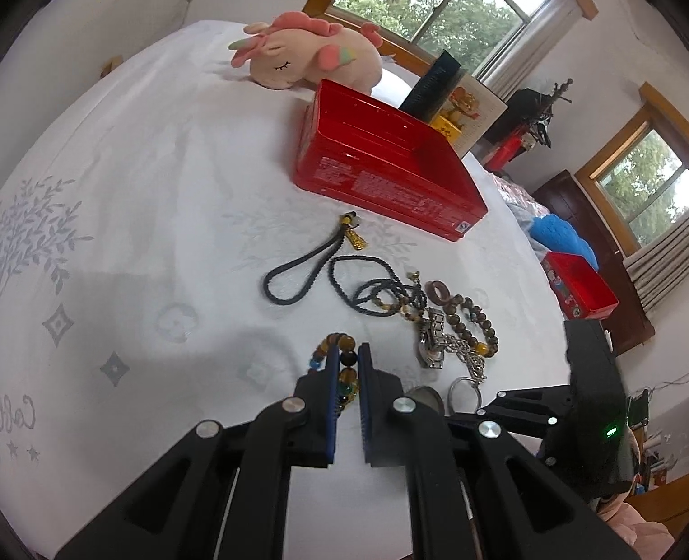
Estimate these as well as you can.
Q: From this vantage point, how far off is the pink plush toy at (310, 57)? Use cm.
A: 35.8
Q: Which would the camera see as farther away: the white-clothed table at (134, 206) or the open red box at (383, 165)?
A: open red box
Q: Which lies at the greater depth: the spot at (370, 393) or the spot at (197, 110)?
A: spot at (197, 110)
